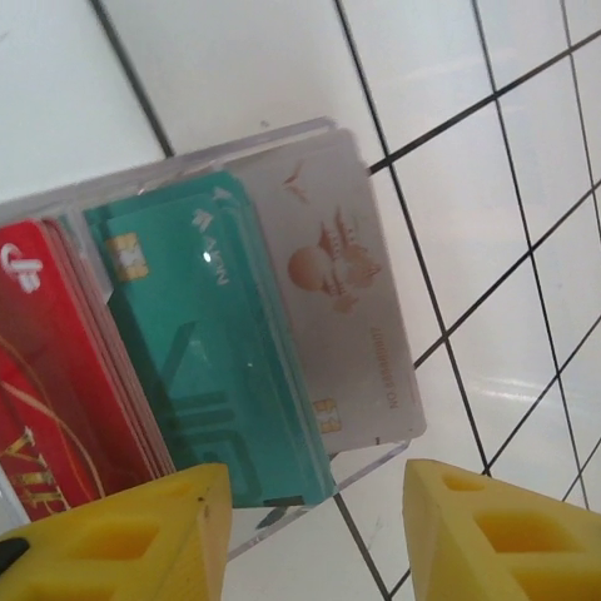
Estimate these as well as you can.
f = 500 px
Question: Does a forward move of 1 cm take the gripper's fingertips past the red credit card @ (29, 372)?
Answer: no

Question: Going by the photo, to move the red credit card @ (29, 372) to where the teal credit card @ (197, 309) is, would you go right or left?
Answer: right

